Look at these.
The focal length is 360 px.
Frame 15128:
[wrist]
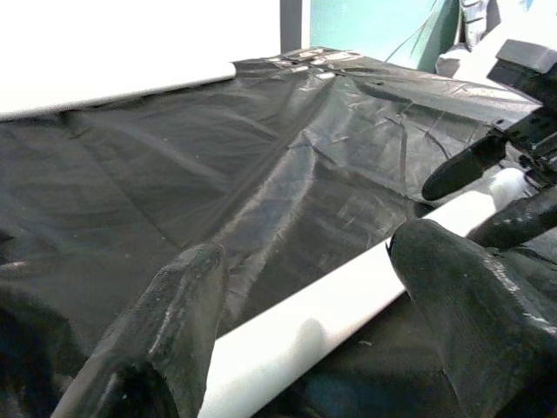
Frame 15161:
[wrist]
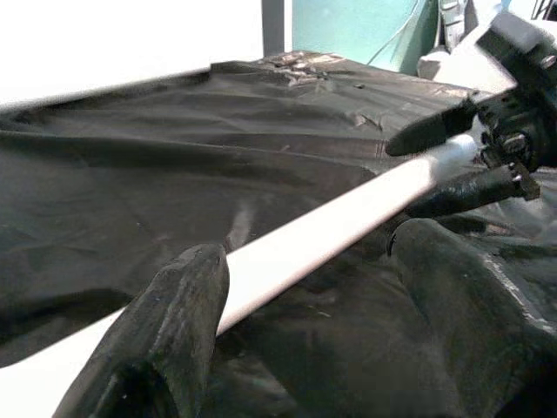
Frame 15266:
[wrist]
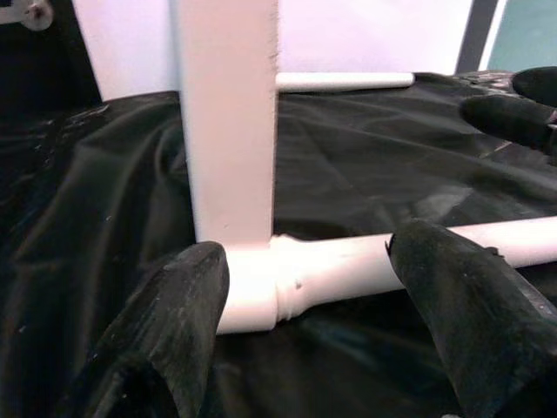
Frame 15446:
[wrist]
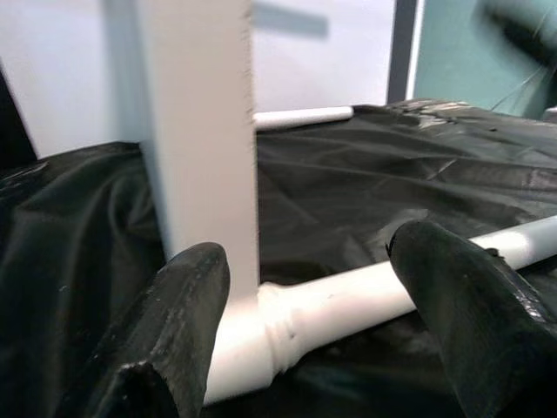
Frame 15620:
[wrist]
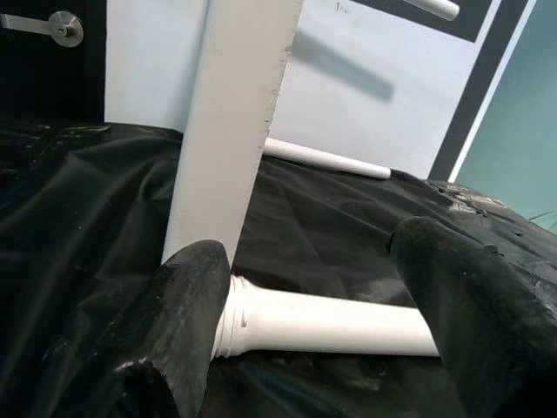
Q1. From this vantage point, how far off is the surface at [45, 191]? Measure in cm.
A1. The distance from the camera to the surface at [45, 191] is 34 centimeters.

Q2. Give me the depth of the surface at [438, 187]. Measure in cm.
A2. From the viewpoint of this photo, the surface at [438, 187] is 77 centimeters away.

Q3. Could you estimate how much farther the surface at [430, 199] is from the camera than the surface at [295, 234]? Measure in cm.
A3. The additional distance from the camera to the surface at [430, 199], beyond the surface at [295, 234], is 26 centimeters.

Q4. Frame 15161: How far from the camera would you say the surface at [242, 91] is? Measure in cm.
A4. The surface at [242, 91] is at a depth of 54 centimeters.

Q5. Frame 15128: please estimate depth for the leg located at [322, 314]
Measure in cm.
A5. The leg located at [322, 314] sits 18 centimeters from the camera.

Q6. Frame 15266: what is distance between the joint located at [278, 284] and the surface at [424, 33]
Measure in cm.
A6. The joint located at [278, 284] and the surface at [424, 33] sit about 80 centimeters from each other.

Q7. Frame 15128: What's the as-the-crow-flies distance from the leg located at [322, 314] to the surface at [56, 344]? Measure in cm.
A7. The leg located at [322, 314] and the surface at [56, 344] are 15 centimeters apart.

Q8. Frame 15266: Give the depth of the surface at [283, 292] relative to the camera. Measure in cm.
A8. The distance between the camera and the surface at [283, 292] comes out to 19 centimeters.

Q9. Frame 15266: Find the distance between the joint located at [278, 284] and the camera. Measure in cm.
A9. Measured from the camera, the joint located at [278, 284] is 19 centimeters away.

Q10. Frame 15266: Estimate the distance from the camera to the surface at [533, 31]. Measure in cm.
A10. The range from the camera to the surface at [533, 31] is 87 centimeters.

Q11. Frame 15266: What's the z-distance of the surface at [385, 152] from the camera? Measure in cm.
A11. The camera is separated from the surface at [385, 152] by 41 centimeters.

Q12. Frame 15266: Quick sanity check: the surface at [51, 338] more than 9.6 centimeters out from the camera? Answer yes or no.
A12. yes

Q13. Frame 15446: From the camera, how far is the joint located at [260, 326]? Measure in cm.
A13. Measured from the camera, the joint located at [260, 326] is 18 centimeters away.

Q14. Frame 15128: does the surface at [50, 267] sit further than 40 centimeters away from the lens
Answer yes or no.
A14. no

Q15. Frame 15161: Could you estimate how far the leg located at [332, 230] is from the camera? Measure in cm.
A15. From where the picture was taken, the leg located at [332, 230] is about 21 centimeters away.

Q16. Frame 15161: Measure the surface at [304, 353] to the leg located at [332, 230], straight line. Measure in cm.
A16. The surface at [304, 353] and the leg located at [332, 230] sit about 7 centimeters from each other.

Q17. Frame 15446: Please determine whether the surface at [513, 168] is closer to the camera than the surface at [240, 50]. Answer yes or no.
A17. no

